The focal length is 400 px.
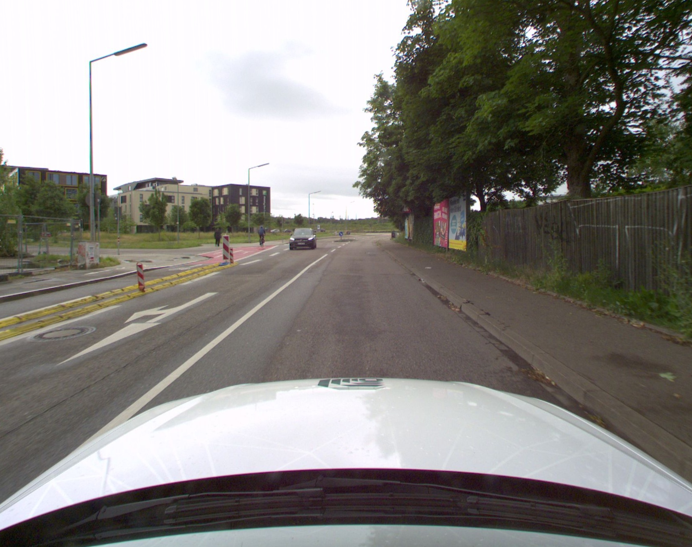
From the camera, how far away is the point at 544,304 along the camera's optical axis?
7140 millimetres

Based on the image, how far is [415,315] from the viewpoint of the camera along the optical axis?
23.0ft

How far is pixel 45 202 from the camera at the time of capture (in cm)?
4397

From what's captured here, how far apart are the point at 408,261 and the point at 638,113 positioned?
10001 millimetres

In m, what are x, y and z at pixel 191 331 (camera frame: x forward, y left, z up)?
(6.00, 2.28, -0.83)

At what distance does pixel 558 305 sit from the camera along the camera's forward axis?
7.03m

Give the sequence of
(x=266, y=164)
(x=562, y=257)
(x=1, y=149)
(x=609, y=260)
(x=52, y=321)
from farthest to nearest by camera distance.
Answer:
1. (x=266, y=164)
2. (x=1, y=149)
3. (x=562, y=257)
4. (x=609, y=260)
5. (x=52, y=321)

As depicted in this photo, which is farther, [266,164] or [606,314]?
[266,164]

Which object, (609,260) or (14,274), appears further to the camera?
(14,274)

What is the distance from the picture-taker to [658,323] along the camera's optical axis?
5.39 metres

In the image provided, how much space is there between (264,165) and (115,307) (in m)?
37.8

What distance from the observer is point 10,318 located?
24.5 ft

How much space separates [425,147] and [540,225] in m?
6.58

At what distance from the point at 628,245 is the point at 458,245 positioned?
11100 millimetres

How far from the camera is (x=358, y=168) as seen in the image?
28045 mm

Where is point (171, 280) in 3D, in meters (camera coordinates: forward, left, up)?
(12.35, 5.38, -0.18)

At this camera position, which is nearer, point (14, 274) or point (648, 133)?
point (648, 133)

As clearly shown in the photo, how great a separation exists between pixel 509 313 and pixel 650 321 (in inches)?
71.6

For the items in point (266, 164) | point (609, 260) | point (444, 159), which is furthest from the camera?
point (266, 164)

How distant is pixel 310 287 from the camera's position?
1036cm

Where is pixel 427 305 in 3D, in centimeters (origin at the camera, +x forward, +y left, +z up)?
(789, -161, -59)

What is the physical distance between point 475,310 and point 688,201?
134 inches

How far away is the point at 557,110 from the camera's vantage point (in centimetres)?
628
